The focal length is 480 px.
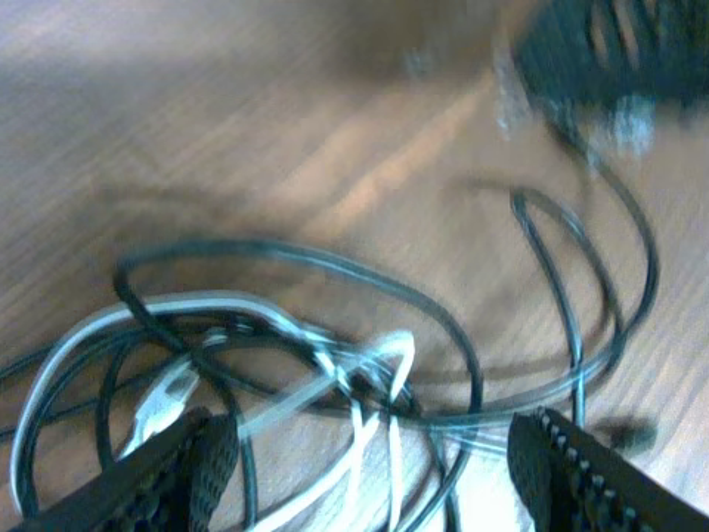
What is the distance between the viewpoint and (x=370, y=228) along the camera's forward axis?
22.4 cm

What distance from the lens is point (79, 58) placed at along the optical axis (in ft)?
0.757

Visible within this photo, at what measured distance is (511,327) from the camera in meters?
0.218

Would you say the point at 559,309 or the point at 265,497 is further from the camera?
the point at 559,309

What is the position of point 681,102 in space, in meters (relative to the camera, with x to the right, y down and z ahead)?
(0.050, -0.025, 0.070)

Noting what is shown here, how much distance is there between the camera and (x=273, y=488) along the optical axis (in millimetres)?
189

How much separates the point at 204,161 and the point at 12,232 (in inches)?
3.29

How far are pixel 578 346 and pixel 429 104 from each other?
0.461 feet

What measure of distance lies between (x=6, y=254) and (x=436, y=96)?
209mm

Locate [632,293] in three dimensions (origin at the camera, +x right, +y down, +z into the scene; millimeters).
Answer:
(138, 13, 230)

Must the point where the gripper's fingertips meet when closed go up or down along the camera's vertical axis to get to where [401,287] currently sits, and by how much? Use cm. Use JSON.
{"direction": "up", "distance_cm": 2.4}

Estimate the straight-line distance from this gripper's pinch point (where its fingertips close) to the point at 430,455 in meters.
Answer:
0.117

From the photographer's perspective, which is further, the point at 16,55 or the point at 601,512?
the point at 16,55

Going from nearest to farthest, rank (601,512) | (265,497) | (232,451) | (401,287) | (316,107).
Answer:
(601,512), (232,451), (265,497), (401,287), (316,107)

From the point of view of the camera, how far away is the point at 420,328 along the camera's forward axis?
213mm

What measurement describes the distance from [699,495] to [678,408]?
3.8 centimetres

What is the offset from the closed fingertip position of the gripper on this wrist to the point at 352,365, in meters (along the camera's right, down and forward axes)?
(-0.004, 0.007, 0.100)

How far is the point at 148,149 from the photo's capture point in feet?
0.729

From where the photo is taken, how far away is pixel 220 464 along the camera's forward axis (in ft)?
0.281

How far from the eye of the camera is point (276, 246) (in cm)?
21.6

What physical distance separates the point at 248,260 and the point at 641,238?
0.643 feet

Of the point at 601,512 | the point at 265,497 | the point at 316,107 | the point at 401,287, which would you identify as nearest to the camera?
the point at 601,512

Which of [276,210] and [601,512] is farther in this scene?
[276,210]

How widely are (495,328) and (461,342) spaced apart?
0.058ft

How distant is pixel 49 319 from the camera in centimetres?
19.7

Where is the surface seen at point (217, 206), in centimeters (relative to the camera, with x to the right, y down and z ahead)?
(-6.1, -2.7, 21.8)

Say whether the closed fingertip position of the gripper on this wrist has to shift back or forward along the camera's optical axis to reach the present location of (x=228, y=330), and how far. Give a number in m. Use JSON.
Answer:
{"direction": "forward", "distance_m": 0.096}
